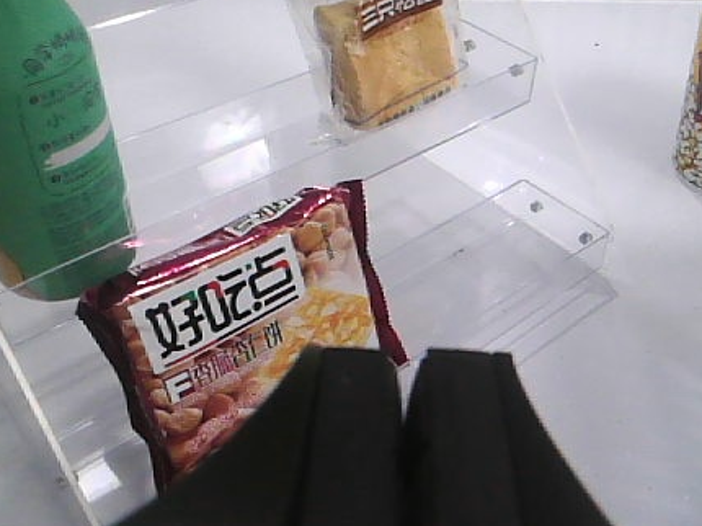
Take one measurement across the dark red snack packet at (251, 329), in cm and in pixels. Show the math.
True size ≈ 13.5 cm
Opposite edges: (124, 389), (372, 273)
Size in pixels = √((372 − 124)² + (389 − 273)²) = 274 px
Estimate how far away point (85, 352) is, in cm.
48.2
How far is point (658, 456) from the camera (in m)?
0.432
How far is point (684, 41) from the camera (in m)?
0.813
